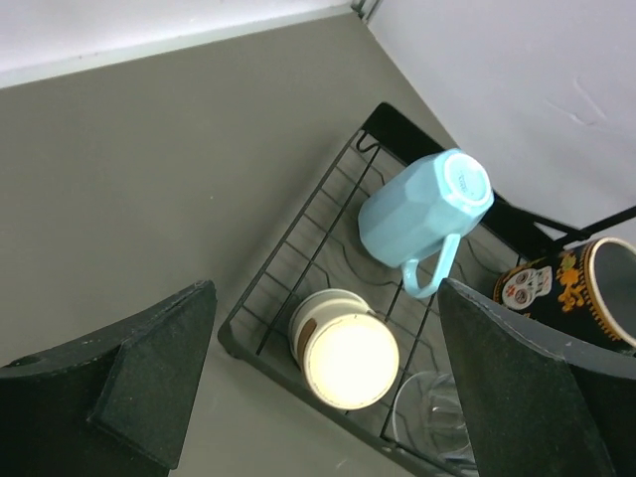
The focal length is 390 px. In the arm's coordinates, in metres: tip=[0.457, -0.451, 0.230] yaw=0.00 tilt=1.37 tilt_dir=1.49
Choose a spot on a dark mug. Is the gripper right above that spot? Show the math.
Dark mug: pixel (579, 290)
Spot straight below the gripper: (229, 369)
Offset right in the image ≈ 0.266 m
Offset up in the image ≈ 0.063 m
Image right, in the arm's axes = (cos(yaw), sin(yaw)) = (cos(0.00), sin(0.00)) = (1.000, 0.000)
Image up, in the arm's axes = (-sin(yaw), cos(yaw)) = (0.000, 1.000)
Move = offset right × image right + offset up × image up = 0.266 × (1.000, 0.000) + 0.063 × (0.000, 1.000) = (0.266, 0.063) m
Target = tip + move = (0.457, -0.451) + (0.266, 0.063) = (0.723, -0.388) m
Length of the move = √(0.266² + 0.063²) = 0.273 m
Lined up (within 0.02 m)? 0.273 ≥ 0.02, so no
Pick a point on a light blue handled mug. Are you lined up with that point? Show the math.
Light blue handled mug: pixel (418, 218)
Spot straight below the gripper: (229, 369)
Offset right in the image ≈ 0.122 m
Offset up in the image ≈ 0.112 m
Image right, in the arm's axes = (cos(yaw), sin(yaw)) = (cos(0.00), sin(0.00)) = (1.000, 0.000)
Image up, in the arm's axes = (-sin(yaw), cos(yaw)) = (0.000, 1.000)
Move = offset right × image right + offset up × image up = 0.122 × (1.000, 0.000) + 0.112 × (0.000, 1.000) = (0.122, 0.112) m
Target = tip + move = (0.457, -0.451) + (0.122, 0.112) = (0.579, -0.339) m
Length of the move = √(0.122² + 0.112²) = 0.166 m
Lined up (within 0.02 m)? 0.166 ≥ 0.02, so no
